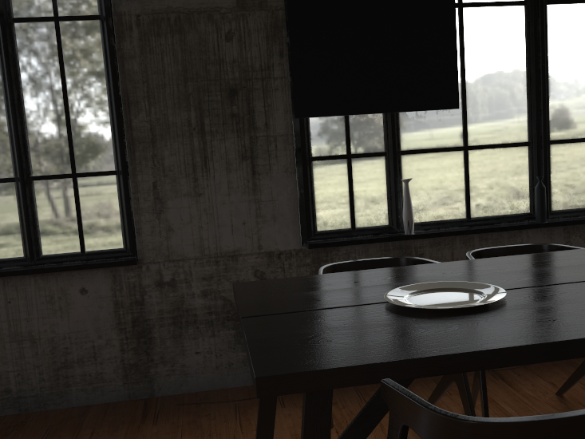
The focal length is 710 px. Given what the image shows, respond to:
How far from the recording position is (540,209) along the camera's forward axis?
5.24 metres

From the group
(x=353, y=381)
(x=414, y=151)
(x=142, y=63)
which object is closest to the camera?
(x=353, y=381)

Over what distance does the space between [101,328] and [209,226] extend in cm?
102

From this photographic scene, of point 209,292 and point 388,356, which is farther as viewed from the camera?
point 209,292

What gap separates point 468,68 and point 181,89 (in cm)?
209

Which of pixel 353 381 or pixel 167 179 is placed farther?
pixel 167 179

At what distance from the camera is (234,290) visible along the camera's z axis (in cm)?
360

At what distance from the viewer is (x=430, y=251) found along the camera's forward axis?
5.19m

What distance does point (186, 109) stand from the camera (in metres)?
4.88

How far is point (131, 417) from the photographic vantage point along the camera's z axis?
184 inches

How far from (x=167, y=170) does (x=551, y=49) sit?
298 cm

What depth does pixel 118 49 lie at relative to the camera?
4.78 metres

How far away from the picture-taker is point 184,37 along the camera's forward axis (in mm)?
4827

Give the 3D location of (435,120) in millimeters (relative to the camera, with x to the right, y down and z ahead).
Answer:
(1057, -735, 5206)

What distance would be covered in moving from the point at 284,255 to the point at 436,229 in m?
1.16

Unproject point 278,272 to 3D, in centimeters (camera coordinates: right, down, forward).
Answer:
(-10, 38, 506)

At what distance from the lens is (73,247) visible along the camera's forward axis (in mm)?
4970

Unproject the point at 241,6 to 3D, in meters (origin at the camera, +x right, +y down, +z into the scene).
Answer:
(-0.34, -1.44, 4.85)

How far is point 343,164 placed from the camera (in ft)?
16.9

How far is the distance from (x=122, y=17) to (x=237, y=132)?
1.05m

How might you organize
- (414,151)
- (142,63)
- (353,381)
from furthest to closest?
(414,151), (142,63), (353,381)

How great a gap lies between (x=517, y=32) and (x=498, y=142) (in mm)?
822
